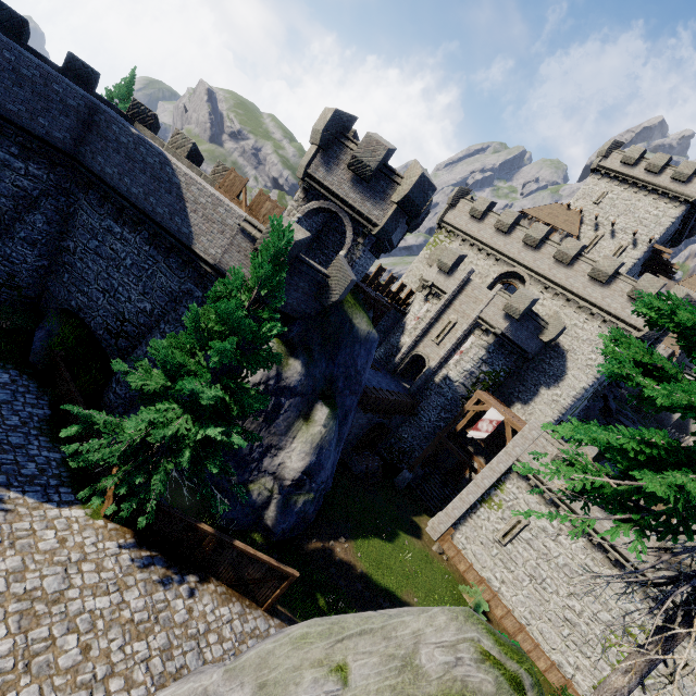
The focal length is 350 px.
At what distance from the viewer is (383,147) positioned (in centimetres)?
1675

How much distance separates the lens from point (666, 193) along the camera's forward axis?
117 feet

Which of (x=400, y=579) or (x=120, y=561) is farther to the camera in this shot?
(x=400, y=579)

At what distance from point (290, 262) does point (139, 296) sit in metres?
7.87

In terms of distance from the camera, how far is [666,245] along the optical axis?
40.1 metres

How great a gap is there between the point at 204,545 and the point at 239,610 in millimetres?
2426

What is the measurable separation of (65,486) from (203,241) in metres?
10.2

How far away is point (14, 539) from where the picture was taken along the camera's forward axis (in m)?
8.40

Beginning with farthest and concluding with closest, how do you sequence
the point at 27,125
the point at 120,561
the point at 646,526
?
the point at 27,125 → the point at 120,561 → the point at 646,526

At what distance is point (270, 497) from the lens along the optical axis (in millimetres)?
15977

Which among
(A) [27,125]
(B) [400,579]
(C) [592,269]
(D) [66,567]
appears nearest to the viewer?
(D) [66,567]

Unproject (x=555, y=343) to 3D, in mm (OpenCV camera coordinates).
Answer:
(16752, -396, 28141)

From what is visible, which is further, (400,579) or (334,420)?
(400,579)

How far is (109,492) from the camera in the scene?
1090cm

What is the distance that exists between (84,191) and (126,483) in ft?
46.9

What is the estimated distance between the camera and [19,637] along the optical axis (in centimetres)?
700

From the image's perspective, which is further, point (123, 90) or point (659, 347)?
point (659, 347)

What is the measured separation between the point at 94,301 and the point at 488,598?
1127 inches

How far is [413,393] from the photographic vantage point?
2928cm

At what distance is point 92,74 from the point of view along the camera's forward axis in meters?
17.6

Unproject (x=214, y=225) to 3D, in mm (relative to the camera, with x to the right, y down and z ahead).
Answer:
(-5742, -5273, 15000)

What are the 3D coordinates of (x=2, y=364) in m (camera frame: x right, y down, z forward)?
(-14.13, 0.69, 14.24)

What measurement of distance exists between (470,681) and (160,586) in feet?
28.5
